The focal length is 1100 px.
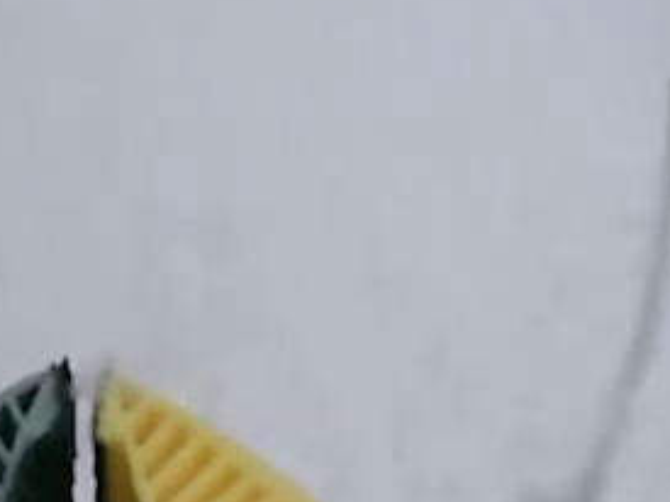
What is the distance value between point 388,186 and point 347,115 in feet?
0.059

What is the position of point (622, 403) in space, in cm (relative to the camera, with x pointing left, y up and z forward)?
(-6.2, -3.3, 25.5)

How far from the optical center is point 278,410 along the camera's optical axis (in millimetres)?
251

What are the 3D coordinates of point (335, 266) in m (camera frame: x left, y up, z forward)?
(0.000, -0.004, 0.249)

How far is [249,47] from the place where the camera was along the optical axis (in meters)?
0.242

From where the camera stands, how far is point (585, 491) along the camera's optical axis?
0.257 metres

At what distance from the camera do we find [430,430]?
0.254 metres

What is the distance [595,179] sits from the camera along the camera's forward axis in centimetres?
25.0

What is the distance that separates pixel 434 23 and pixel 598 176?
0.049 metres

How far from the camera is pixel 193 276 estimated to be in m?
0.247

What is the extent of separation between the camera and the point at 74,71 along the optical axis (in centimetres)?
24.0

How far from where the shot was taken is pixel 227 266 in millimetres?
247

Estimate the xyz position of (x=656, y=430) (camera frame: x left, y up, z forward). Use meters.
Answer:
(-0.069, -0.039, 0.256)

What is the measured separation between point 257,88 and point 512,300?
0.241 feet

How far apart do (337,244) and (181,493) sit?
142 millimetres

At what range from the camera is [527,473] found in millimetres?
256

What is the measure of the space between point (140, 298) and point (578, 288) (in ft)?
0.317

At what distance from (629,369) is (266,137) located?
0.094m
